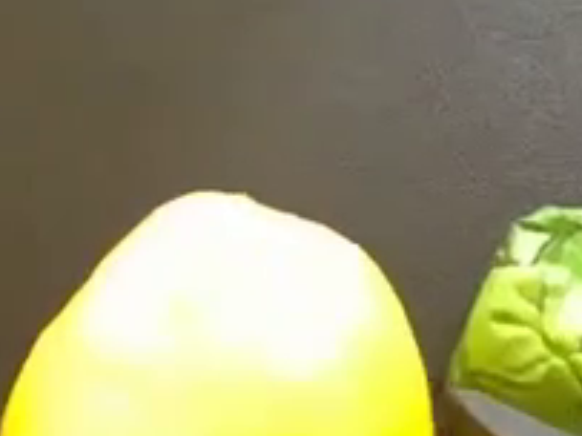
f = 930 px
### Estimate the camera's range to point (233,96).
157 millimetres, roughly.

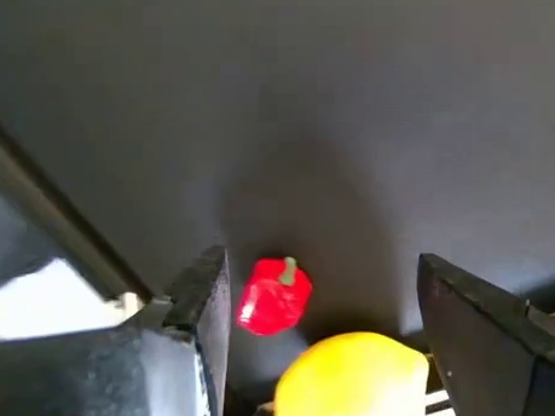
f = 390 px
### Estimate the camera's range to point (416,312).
183 millimetres, roughly.

